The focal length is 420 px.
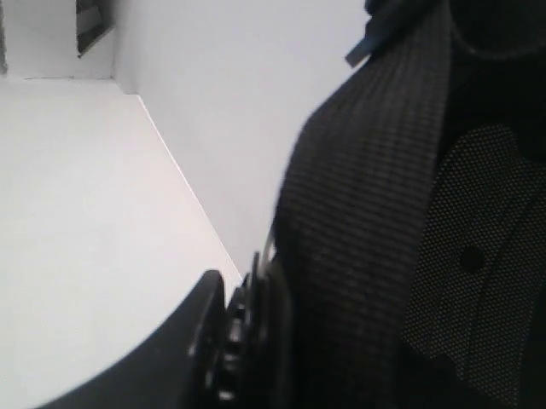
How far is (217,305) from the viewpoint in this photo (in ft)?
0.317

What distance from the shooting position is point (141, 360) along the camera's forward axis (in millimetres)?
72

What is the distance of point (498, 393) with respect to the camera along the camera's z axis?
17.2 centimetres

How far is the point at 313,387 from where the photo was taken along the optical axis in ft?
0.253

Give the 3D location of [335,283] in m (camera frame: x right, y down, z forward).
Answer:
(0.012, 0.018, 0.079)

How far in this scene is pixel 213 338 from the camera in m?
0.089

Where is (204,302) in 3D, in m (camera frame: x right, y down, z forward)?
(-0.015, 0.026, 0.095)

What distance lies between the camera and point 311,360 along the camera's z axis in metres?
0.078

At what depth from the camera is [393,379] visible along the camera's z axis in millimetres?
67

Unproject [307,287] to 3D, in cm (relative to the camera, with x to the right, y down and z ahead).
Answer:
(0.7, 2.0, 8.2)

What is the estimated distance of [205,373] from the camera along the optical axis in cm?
7.9

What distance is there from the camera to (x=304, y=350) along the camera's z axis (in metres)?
0.080
